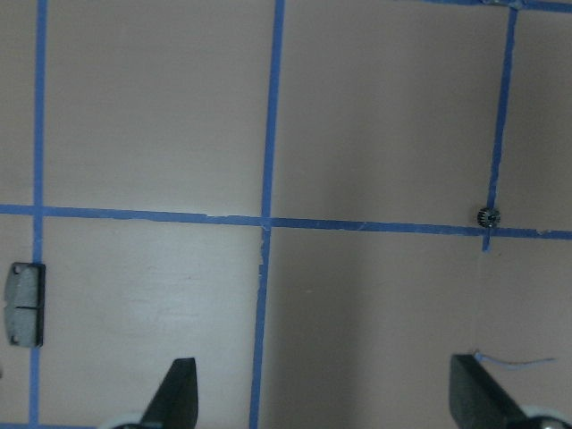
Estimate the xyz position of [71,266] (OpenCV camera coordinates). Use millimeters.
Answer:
(-231, 54, 442)

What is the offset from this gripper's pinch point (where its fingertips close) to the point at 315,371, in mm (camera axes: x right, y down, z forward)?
(18, 115, 301)

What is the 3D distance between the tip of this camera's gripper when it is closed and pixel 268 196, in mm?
294

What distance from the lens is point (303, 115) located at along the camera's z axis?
43.5cm

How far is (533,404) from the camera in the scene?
18.63 inches

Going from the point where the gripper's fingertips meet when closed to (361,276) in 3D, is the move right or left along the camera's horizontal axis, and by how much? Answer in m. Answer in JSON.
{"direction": "right", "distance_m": 0.067}

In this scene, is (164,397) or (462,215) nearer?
(164,397)

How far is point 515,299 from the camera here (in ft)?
1.513

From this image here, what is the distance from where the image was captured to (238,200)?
0.441 meters

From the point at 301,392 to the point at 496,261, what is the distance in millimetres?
260

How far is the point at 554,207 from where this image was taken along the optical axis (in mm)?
453

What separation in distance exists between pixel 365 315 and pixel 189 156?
0.839 feet

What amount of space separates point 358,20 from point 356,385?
0.394 meters

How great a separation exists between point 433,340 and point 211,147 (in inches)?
12.71

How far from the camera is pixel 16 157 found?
1.410ft

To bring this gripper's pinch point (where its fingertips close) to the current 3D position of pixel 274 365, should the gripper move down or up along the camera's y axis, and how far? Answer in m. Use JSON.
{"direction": "down", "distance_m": 0.107}

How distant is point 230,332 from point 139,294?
0.105m

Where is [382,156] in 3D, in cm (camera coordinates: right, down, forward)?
(10.0, -6.3, 44.1)

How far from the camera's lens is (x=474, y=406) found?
12.6cm

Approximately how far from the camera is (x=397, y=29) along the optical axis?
16.92 inches

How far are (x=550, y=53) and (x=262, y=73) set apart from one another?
0.306 metres

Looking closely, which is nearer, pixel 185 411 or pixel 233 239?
pixel 185 411

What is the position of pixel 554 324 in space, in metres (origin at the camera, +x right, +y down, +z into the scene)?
(0.300, 0.123, 0.465)

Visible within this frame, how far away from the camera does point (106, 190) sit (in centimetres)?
43.6

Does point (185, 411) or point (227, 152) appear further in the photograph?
point (227, 152)
